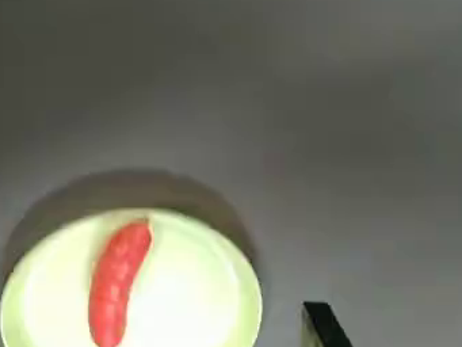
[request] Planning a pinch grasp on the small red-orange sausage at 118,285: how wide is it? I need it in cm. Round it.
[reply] 3
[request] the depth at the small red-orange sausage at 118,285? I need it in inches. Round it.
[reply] 15
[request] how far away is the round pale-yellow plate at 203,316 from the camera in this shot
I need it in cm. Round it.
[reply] 41
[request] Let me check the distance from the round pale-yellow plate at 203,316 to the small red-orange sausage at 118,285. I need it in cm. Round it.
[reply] 8
